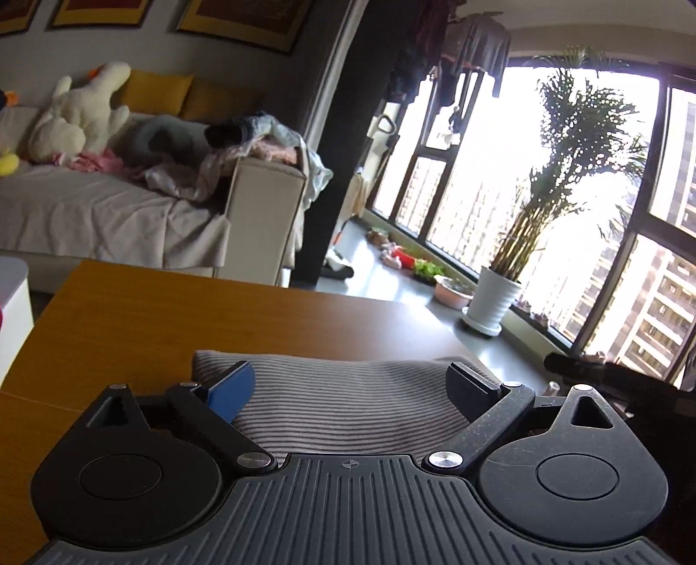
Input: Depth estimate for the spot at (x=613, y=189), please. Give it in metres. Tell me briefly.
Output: Close to 1.45 metres.
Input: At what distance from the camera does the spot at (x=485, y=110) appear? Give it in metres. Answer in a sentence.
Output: It's 2.58 metres away.
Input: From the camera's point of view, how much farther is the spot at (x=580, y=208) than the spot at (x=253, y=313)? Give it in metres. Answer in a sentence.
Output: I'd say 1.25 metres.
